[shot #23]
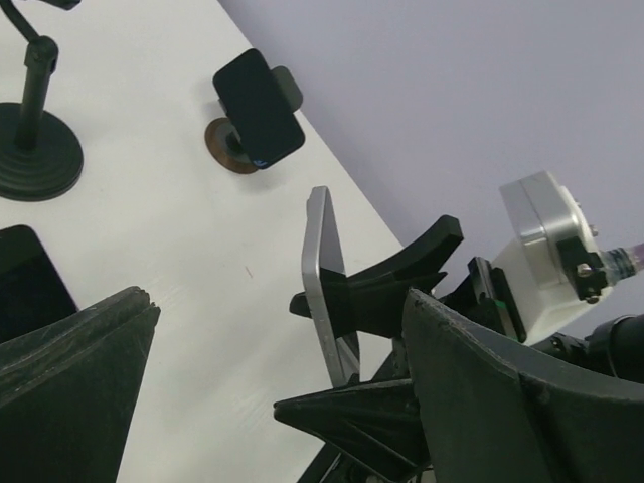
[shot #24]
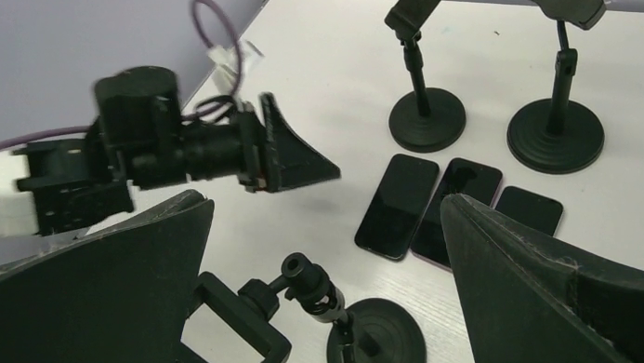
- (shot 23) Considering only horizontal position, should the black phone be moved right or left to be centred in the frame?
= right
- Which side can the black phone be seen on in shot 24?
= right
